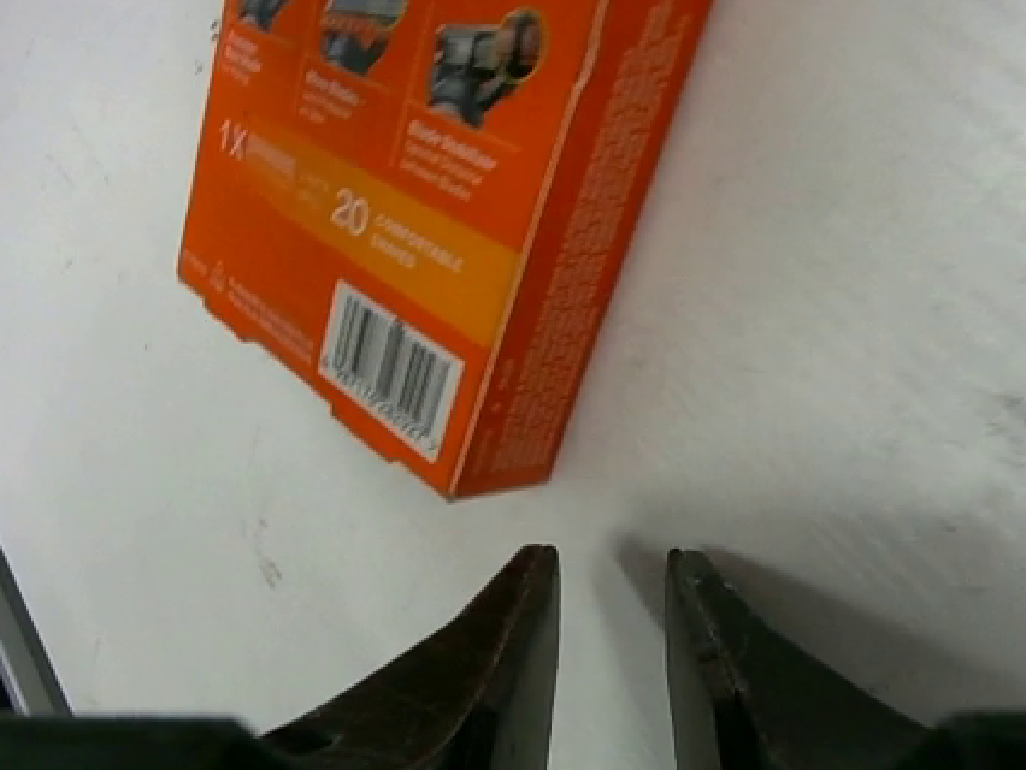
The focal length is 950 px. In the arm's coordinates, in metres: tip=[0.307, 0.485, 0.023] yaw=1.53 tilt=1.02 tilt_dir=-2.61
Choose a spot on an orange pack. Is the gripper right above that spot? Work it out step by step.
Orange pack: at (456, 46)
Going straight down, the gripper lands at: (641, 543)
Error right in the picture ≈ -0.015 m
Error up in the picture ≈ 0.077 m
Picture right, in the arm's axes = (cos(yaw), sin(yaw)) = (cos(1.53), sin(1.53)) = (0.041, 0.999)
Picture up, in the arm's axes = (-sin(yaw), cos(yaw)) = (-0.999, 0.041)
Move = error right × picture right + error up × picture up = -0.015 × (0.041, 0.999) + 0.077 × (-0.999, 0.041) = (-0.078, -0.012) m
New position = tip + move = (0.307, 0.485) + (-0.078, -0.012) = (0.229, 0.473) m
Length of the move = √((-0.078)² + (-0.012)²) = 0.079 m
Lined up (within 0.02 m)? 0.079 ≥ 0.02, so no
